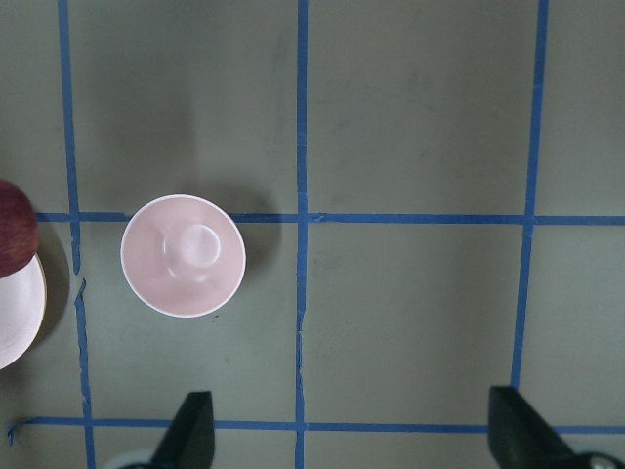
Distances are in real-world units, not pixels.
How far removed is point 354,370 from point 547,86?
14.11 inches

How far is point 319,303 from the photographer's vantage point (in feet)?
1.62

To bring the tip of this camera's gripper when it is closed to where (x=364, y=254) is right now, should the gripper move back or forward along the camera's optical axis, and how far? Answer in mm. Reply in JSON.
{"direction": "forward", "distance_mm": 325}

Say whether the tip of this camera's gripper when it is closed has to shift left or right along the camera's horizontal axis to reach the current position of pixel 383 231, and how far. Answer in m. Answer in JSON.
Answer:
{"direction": "right", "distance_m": 0.061}

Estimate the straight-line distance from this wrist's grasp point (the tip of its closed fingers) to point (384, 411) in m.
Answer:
0.39

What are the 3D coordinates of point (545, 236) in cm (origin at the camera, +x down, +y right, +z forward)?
(0.1, 24.4, 47.7)

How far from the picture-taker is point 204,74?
46.1cm

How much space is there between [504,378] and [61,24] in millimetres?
599

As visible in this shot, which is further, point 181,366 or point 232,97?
point 181,366

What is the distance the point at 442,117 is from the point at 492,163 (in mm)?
70

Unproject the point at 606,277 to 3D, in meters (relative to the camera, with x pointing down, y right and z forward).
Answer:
(0.045, 0.313, 0.483)

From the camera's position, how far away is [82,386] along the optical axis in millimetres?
518

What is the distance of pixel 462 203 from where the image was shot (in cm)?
47.4

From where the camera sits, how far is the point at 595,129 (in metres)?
0.46

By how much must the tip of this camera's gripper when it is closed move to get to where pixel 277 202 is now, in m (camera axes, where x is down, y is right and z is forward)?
(-0.093, -0.050, 0.319)

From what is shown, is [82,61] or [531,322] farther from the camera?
[531,322]

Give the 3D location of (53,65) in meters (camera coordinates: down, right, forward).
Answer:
(-0.174, -0.267, 0.463)

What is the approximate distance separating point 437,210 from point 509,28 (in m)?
0.19

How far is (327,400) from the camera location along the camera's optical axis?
51.2cm

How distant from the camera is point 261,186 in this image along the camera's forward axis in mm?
477

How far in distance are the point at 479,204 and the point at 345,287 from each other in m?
0.17

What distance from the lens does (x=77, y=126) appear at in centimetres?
47.2

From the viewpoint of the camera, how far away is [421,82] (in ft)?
1.50

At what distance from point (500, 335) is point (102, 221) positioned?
45.0cm
